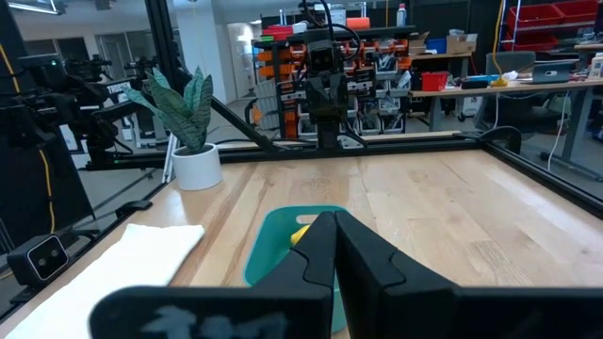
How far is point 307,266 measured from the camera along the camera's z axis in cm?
6.5

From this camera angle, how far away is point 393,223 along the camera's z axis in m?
0.455

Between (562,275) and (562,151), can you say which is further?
(562,151)

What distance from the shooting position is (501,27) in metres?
3.699

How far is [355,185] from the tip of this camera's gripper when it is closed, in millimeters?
493

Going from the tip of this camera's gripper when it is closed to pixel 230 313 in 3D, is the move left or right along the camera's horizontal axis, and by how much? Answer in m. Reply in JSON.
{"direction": "left", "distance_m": 0.019}

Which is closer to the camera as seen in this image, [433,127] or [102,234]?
[102,234]

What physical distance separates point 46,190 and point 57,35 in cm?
361.4

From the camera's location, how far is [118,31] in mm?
4539

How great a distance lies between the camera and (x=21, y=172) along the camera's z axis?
2.046 meters

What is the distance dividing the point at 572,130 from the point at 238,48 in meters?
4.527

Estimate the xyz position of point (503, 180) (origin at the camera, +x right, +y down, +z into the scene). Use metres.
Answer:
(0.369, 0.016, 0.560)

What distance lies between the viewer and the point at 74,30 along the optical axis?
176.33 inches

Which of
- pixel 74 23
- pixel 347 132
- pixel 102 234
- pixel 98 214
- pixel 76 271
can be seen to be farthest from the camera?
pixel 74 23

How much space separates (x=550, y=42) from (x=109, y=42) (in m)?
5.981

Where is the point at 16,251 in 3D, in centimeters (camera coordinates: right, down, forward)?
(-34.5, 9.7, 36.5)

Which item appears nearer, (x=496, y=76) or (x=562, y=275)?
(x=562, y=275)

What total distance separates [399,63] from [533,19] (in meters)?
2.704

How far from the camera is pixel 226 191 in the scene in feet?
2.032

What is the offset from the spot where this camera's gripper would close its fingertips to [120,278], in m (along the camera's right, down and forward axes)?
(-0.232, 0.111, 0.258)

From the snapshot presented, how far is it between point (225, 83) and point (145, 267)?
203.04 inches

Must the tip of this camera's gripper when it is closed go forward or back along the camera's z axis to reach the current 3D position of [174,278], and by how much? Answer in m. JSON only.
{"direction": "forward", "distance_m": 0.270}

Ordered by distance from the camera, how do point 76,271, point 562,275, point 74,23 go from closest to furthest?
1. point 562,275
2. point 76,271
3. point 74,23

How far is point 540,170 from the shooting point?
54.5cm

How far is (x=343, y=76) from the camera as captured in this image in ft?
1.892

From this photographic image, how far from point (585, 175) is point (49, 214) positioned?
166.42 inches

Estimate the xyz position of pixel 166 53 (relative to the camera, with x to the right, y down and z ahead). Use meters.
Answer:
(-0.304, -0.262, 0.673)
